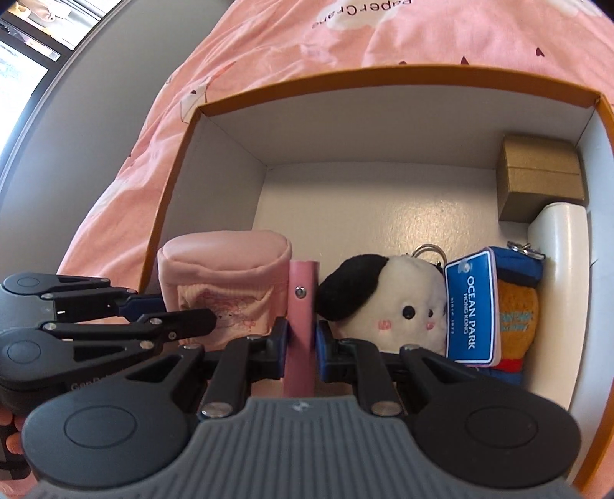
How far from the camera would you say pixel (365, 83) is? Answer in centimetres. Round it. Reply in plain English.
The distance from the camera to pixel (365, 83) is 15 centimetres.
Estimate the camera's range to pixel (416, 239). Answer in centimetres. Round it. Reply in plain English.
Measured from the camera, pixel (416, 239) is 22 centimetres away.
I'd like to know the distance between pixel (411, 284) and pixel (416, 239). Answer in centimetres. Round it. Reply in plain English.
The distance from pixel (411, 284) to pixel (416, 239) is 9 centimetres.
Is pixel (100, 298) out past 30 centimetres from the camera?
no
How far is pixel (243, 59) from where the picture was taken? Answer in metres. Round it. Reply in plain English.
The camera sees pixel (243, 59) at a depth of 0.37 metres.
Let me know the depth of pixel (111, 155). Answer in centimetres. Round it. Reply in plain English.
Pixel (111, 155) appears at a camera distance of 108 centimetres.
